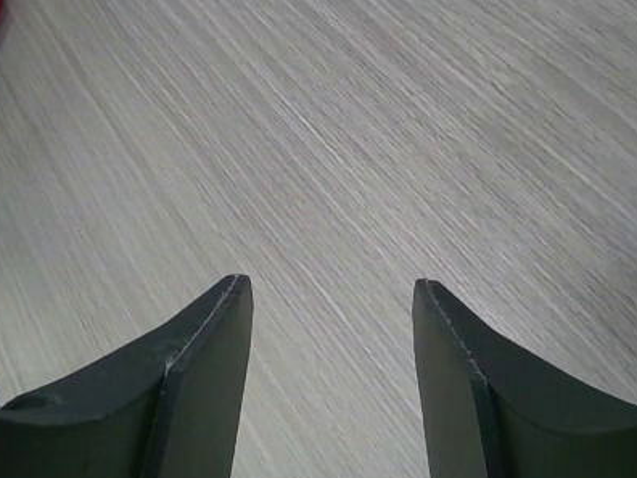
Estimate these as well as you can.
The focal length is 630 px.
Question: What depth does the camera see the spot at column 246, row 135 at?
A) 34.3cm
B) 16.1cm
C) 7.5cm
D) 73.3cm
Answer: A) 34.3cm

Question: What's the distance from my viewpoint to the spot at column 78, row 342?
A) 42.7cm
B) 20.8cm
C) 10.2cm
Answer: A) 42.7cm

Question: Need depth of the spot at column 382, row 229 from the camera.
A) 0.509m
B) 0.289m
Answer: B) 0.289m

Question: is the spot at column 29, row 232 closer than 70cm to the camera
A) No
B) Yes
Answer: B) Yes

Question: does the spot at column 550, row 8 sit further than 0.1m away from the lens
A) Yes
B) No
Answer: A) Yes

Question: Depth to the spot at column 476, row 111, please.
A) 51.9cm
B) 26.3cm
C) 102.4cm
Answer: B) 26.3cm

